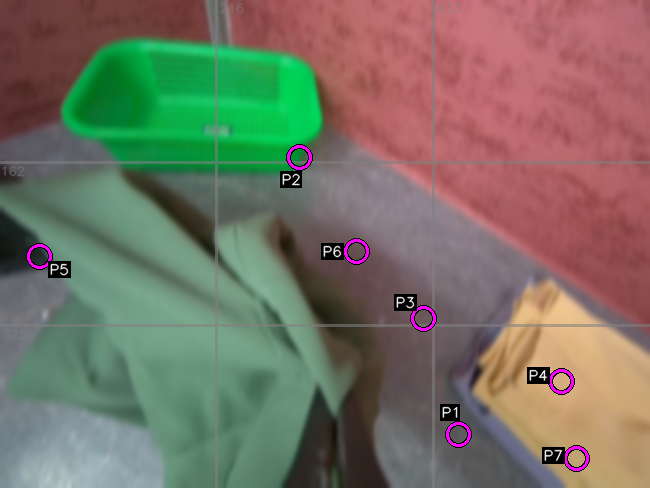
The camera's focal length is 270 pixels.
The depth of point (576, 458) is 277 mm.
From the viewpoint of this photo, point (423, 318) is 404 mm away.
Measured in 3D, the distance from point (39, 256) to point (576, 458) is 480 mm.
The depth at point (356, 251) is 450 mm.
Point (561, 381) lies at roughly 312 mm from the camera.
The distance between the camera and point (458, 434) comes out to 331 mm.
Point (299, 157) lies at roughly 495 mm from the camera.
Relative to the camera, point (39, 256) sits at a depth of 163 mm.
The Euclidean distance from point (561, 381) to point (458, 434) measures 130 mm.
